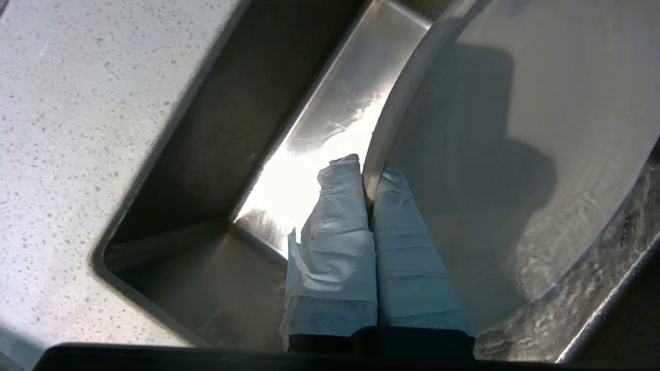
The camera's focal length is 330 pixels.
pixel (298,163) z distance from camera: 0.45 m
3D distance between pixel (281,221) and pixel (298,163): 0.08 m
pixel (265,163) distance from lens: 0.45 m
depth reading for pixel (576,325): 0.41 m
